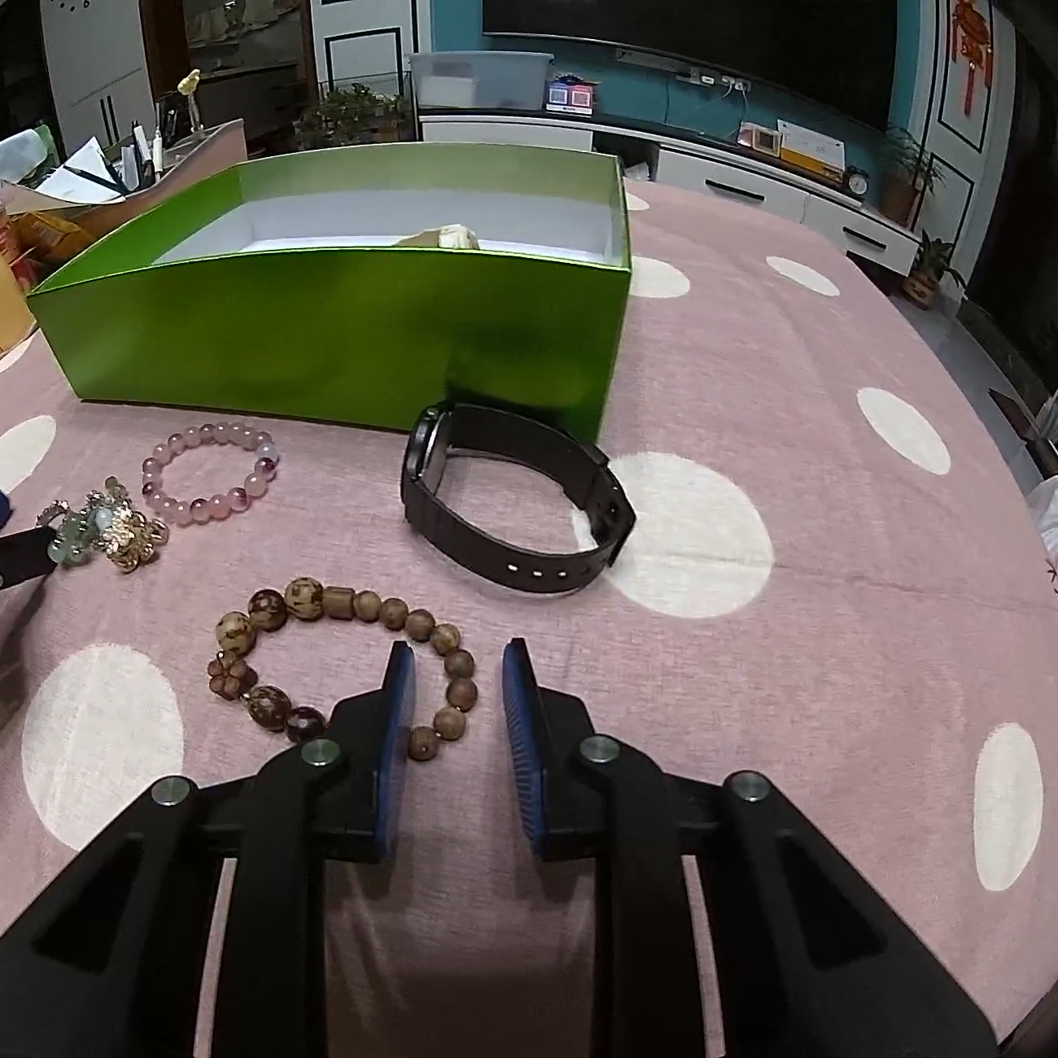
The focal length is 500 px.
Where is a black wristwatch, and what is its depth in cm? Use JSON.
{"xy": [465, 427], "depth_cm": 16.7}
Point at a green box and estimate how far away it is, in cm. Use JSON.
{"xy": [270, 291], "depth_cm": 14.3}
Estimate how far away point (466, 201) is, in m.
0.278
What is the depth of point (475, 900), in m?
0.093
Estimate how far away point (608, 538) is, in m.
0.142
